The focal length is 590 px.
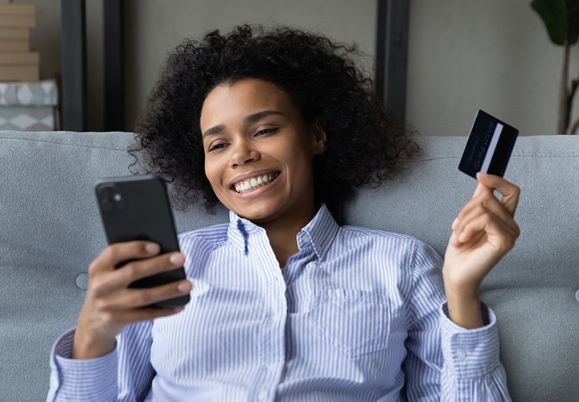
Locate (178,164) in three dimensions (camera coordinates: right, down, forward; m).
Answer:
(-0.26, -0.08, 1.36)

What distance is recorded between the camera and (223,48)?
1296mm

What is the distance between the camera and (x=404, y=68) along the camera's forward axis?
244 cm

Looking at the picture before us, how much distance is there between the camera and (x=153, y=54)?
110 inches

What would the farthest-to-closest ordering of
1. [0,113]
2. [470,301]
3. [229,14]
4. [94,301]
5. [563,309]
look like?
[229,14]
[0,113]
[563,309]
[470,301]
[94,301]

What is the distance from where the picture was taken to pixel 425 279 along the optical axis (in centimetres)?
107

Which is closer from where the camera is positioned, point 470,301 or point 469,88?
point 470,301

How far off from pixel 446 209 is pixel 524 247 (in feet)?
0.53

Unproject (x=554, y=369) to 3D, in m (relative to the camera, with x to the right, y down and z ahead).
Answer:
(0.48, 0.30, 1.07)

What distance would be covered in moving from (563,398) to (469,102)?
2261 mm

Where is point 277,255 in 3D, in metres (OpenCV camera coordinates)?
(-0.02, 0.11, 1.17)

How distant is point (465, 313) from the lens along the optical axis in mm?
908

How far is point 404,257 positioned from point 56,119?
183cm

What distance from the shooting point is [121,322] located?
768mm

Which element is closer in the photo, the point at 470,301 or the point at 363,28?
the point at 470,301

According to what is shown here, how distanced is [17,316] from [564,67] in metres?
2.56

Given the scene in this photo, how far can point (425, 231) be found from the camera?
119cm

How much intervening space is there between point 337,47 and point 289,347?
75cm

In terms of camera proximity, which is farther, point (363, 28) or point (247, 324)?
point (363, 28)

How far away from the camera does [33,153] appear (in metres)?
1.21

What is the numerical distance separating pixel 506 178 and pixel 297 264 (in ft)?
1.48

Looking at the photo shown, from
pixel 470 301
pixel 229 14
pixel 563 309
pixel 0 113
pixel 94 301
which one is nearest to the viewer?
pixel 94 301

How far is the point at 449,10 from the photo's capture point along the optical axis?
3.00 m
